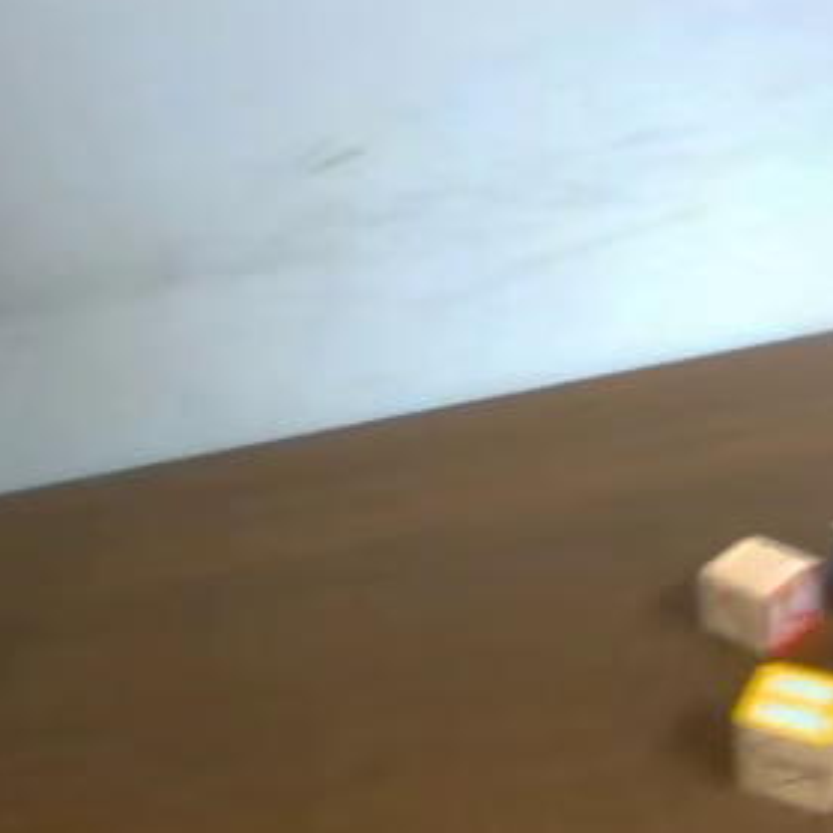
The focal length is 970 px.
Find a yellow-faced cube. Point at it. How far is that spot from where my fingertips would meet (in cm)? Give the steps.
Where the fingertips would meet: at (414, 775), depth: about 9.5 cm
Yellow-faced cube: at (801, 703), depth: about 30.7 cm
Ahead = object depth - fingertip depth = 30.7 - 9.5 = 21.2 cm
Right of the fingertips: about 12.1 cm
Down from the fingertips: about 5.2 cm
Total distance = sqrt(ahead^2 + right^2 + down^2) = sqrt(21.2^2 + 12.1^2 + 5.2^2) = 25.0 cm
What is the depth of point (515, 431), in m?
0.591
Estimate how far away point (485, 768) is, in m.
0.350
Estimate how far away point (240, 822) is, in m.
0.350
